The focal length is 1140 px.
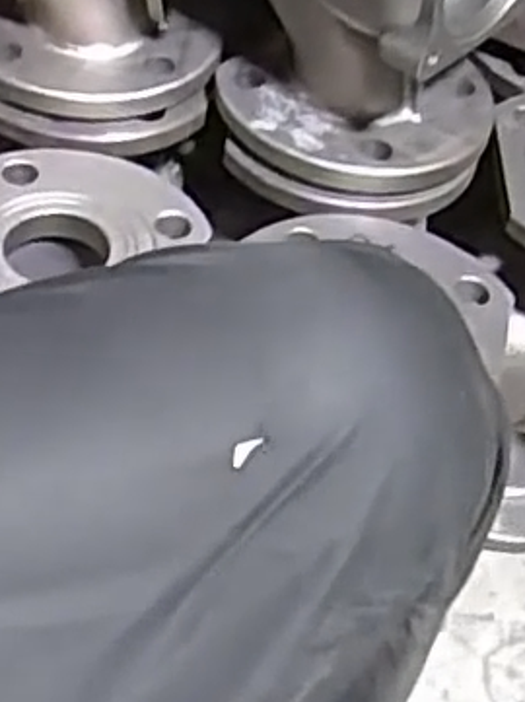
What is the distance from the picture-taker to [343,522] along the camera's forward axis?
28.4cm

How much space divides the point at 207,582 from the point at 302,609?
2.5cm

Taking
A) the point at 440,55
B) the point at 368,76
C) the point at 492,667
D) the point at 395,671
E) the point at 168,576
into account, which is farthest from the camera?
the point at 492,667

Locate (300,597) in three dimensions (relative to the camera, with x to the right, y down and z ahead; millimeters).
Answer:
(9, 58, 284)

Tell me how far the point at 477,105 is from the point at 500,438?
0.380 metres

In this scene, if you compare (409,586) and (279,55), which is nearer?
(409,586)

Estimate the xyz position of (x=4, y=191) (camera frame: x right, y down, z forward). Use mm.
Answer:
(-133, -82, 577)

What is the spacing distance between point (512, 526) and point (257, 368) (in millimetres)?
559

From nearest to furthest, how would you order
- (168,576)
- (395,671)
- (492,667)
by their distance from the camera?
1. (168,576)
2. (395,671)
3. (492,667)

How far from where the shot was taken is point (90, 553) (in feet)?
0.909

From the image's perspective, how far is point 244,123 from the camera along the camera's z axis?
61.9 centimetres

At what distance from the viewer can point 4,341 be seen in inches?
11.82

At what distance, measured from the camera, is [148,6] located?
0.625 metres

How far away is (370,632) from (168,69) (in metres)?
0.408

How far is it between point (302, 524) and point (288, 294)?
5.6 cm

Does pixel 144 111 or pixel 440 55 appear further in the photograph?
pixel 144 111

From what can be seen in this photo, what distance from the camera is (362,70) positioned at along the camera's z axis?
0.599 meters

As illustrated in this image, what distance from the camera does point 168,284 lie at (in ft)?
0.989

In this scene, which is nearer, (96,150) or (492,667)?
(96,150)

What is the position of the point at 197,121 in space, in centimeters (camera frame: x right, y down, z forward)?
(-3.8, -13.3, 65.1)

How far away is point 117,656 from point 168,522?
3.3 centimetres

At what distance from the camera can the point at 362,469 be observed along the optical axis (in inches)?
11.22

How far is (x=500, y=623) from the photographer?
77.2 cm
